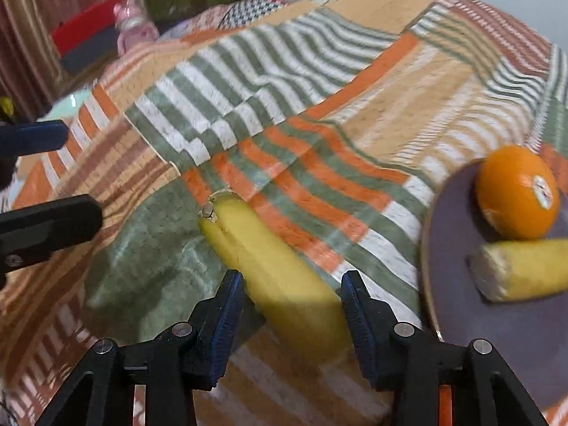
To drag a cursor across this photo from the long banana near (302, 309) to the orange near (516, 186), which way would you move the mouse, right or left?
right

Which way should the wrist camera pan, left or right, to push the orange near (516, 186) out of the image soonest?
left

